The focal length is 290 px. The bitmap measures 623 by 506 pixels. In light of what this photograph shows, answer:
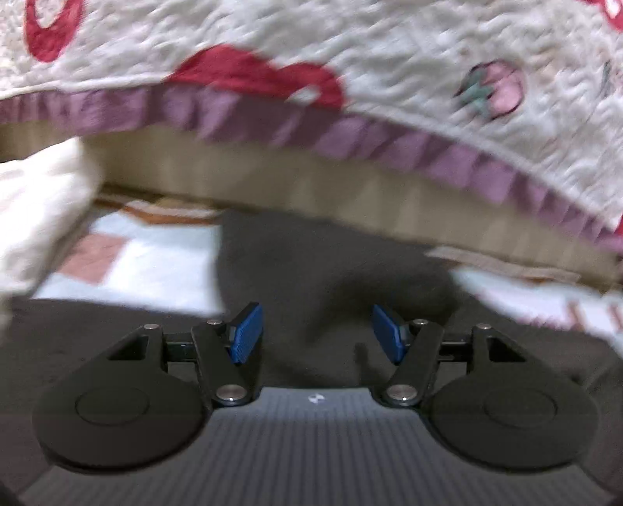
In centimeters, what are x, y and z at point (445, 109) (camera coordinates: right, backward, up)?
(11.3, -21.9, 12.1)

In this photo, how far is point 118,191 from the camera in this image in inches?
12.12

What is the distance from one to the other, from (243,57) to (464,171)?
0.230m

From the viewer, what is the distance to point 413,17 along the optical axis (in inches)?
6.68

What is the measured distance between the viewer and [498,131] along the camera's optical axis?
22.0 centimetres

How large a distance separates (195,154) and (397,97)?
207 mm

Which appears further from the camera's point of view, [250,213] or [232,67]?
[250,213]

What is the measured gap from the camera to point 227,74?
0.701 ft

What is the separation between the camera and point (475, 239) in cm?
30.9

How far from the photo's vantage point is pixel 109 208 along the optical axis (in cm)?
28.6

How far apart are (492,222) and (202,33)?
13.91 inches

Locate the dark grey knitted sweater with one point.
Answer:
(318, 273)

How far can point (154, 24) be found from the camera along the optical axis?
177 millimetres

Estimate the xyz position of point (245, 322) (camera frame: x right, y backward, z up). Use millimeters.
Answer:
(-29, -114, -31)

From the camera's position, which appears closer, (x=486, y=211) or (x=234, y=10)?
(x=234, y=10)

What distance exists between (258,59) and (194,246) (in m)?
0.187

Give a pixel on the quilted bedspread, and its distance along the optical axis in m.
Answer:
[390,46], 0.190 m

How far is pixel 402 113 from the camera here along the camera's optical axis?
22.8 cm
